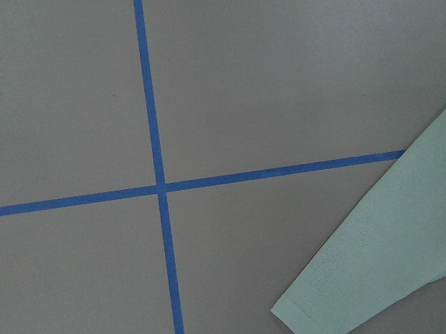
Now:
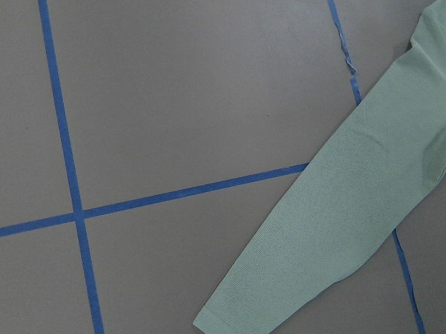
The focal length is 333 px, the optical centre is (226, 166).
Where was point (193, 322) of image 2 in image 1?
[272, 310]
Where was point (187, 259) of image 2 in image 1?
[268, 243]
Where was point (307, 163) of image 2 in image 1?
[402, 152]
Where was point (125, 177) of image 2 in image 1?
[209, 152]
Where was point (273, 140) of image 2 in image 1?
[367, 123]
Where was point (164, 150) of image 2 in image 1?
[250, 126]
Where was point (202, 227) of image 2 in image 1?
[285, 211]
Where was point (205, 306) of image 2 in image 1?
[285, 294]
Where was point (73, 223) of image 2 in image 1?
[155, 196]
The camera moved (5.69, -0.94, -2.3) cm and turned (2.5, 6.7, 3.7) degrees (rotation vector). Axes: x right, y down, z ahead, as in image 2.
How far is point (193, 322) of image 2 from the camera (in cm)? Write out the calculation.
In image 1: (272, 310)
Lens distortion: small
Without the rotation = (272, 310) rotated by (-2.5, -6.7, -3.7) degrees = (243, 324)
Shift in x = 243 - 193 = 50 px
Pixels from centre = 243 - 226 = 17 px
Depth = (focal length × move right - pixels from centre × move ahead) / shift = (333 × 5.69 - 17 × (-2.3)) / 50 = (1894.77 - (-39.1)) / 50 = 1933.87 / 50 = 38.7 cm
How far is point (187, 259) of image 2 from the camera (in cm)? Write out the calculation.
In image 1: (268, 243)
Lens distortion: small
Without the rotation = (268, 243) rotated by (-2.5, -6.7, -3.7) degrees = (234, 256)
Shift in x = 234 - 187 = 47 px
Pixels from centre = 234 - 226 = 8 px
Depth = (focal length × move right - pixels from centre × move ahead) / shift = (333 × 5.69 - 8 × (-2.3)) / 47 = (1894.77 - (-18.4)) / 47 = 1913.17 / 47 = 40.7 cm
